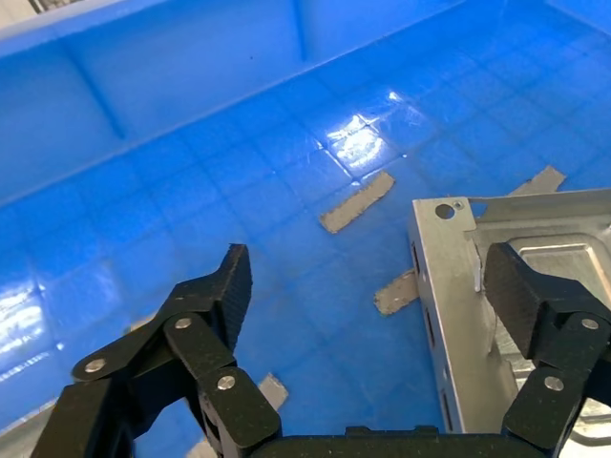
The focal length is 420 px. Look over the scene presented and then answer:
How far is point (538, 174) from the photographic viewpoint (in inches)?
11.38

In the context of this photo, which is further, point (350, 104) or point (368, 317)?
point (350, 104)

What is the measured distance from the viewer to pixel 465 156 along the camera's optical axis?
0.305 meters

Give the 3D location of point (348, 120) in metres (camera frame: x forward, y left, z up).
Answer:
(0.338, -0.036, 0.088)

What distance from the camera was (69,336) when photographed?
260 mm

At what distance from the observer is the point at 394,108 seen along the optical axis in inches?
13.43

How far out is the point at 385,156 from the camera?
31.3cm

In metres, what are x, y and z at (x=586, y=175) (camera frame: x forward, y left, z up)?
(0.284, -0.203, 0.039)

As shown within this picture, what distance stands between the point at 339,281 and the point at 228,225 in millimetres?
88

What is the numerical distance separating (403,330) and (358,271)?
0.047m

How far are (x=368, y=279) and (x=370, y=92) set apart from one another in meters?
0.178

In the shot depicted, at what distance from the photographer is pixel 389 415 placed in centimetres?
21.4

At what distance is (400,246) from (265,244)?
89 mm

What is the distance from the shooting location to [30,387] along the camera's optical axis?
245mm

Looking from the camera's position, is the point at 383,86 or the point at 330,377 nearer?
the point at 330,377

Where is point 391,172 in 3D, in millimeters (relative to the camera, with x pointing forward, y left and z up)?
(304, -64, 42)

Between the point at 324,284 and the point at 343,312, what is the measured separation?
0.022 meters

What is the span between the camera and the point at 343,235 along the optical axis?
279 millimetres

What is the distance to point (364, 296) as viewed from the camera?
0.829 feet

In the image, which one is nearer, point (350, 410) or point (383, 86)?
point (350, 410)

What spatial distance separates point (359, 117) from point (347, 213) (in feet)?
0.315
